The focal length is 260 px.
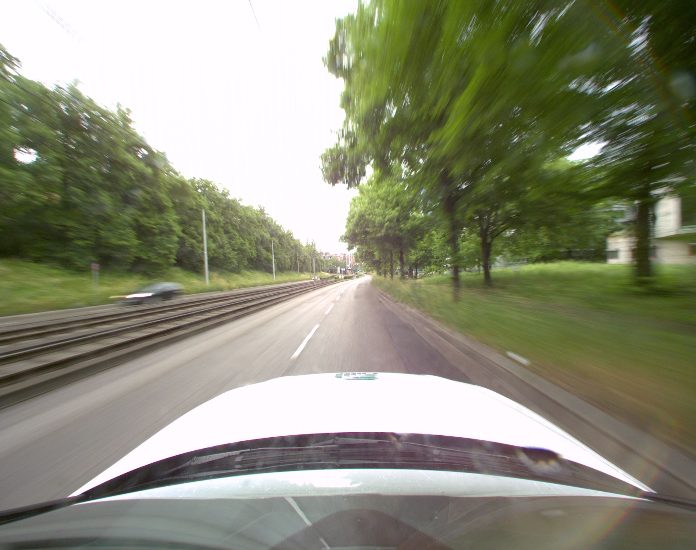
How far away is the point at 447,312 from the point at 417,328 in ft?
3.17

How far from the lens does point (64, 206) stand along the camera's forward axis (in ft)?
68.0

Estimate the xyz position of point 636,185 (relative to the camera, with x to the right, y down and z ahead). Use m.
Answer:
(9.94, -3.05, 9.14)

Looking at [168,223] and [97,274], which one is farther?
[168,223]

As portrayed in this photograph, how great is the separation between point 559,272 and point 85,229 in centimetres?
3825

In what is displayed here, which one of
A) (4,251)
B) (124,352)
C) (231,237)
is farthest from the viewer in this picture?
(231,237)

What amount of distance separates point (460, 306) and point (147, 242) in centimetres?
3290

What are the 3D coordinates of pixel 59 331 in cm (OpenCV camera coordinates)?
(-871, 171, 774)

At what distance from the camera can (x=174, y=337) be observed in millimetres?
6287

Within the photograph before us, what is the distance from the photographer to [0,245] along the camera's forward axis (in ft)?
77.7

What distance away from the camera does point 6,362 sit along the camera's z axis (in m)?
5.00

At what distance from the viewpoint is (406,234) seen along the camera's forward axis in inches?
660

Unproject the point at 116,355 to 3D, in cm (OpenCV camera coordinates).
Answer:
(-448, 153, 493)

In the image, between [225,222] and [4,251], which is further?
[225,222]

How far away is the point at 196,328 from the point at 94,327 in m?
4.48

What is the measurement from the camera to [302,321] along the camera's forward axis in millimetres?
8877

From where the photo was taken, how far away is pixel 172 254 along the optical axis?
2845 centimetres

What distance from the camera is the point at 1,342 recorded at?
254 inches

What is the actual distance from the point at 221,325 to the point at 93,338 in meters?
2.94

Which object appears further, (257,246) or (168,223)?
(257,246)

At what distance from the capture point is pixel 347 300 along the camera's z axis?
1600 centimetres

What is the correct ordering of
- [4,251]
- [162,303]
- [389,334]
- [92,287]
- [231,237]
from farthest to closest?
1. [231,237]
2. [4,251]
3. [92,287]
4. [162,303]
5. [389,334]

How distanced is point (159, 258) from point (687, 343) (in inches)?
1356
